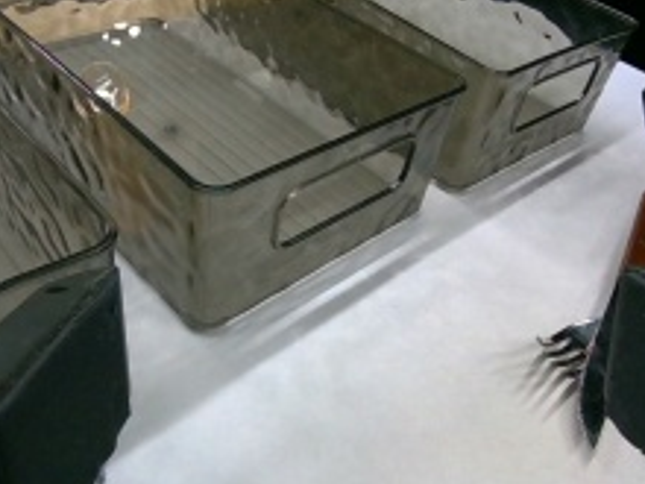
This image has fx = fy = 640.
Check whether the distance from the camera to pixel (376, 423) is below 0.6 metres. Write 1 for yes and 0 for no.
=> 1
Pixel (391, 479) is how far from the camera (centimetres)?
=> Estimated at 22.6 centimetres.
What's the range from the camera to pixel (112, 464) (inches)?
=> I'd say 8.4 inches.
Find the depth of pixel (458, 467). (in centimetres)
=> The depth is 23.4 centimetres.
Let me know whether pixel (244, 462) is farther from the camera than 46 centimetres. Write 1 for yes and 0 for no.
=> 0
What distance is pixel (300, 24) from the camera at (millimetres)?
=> Pixel (300, 24) sits about 362 millimetres away.
